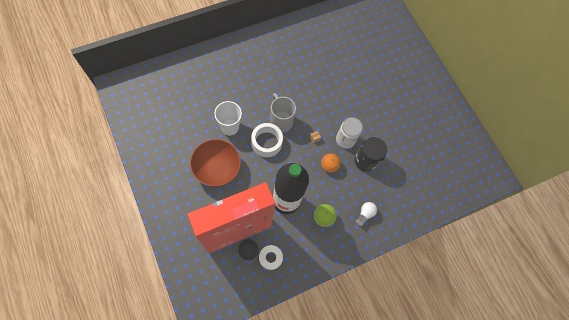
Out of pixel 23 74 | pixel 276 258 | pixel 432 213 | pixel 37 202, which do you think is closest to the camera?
pixel 276 258

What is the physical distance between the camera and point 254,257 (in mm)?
1225

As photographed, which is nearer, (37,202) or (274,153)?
(274,153)

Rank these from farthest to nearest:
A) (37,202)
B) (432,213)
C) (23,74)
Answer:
(23,74) → (37,202) → (432,213)

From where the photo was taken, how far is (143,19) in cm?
236.1

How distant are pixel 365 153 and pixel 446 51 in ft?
1.780

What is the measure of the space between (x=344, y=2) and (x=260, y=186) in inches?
36.69

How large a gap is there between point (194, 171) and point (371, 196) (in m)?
0.566

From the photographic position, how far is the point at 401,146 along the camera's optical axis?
4.675ft

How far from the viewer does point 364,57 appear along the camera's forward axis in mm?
1535

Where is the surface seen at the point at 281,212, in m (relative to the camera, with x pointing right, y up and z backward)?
(-0.011, -0.162, -1.312)

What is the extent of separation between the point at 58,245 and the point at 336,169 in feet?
4.513

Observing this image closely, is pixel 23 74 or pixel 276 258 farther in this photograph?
pixel 23 74

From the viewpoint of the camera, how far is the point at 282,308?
74.65 inches

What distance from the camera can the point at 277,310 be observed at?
1.892 metres

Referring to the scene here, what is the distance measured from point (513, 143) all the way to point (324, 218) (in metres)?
0.671

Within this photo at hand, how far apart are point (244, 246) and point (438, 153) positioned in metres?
0.720

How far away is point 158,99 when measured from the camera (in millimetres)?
1425

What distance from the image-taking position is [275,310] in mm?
1891

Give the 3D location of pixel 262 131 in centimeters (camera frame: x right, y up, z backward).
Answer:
(-7.2, 9.5, -139.2)

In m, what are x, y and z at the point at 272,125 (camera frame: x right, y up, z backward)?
(-0.040, 0.112, -1.368)

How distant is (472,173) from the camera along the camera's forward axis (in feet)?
4.626

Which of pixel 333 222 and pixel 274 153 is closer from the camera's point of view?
pixel 333 222
